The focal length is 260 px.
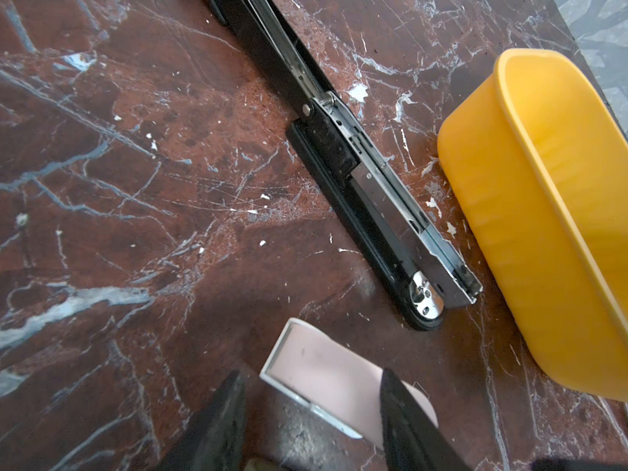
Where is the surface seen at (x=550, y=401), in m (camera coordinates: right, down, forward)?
(0.179, 0.117, 0.201)

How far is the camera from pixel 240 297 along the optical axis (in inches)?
5.19

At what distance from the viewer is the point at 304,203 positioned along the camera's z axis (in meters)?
0.161

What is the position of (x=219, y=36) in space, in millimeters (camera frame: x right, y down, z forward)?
(-61, -120, 169)

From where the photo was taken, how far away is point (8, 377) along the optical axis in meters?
0.093

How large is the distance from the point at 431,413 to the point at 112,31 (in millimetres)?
239

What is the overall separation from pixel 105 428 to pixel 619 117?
2.722 feet

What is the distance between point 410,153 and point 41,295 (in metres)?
0.231

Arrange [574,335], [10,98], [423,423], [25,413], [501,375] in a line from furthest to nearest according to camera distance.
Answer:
1. [501,375]
2. [574,335]
3. [10,98]
4. [25,413]
5. [423,423]

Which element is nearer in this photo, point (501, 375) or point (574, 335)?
point (574, 335)

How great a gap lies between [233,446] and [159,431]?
1.77 inches

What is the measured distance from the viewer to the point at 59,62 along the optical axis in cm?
12.7

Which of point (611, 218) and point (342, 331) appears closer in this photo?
point (342, 331)

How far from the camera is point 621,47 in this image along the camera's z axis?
1.623 ft

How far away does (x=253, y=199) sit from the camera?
0.488 ft

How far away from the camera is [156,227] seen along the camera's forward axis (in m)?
0.125

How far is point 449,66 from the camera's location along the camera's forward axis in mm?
277

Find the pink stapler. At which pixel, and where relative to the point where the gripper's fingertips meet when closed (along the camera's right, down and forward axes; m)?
(323, 367), offset (0.005, 0.000, 0.015)
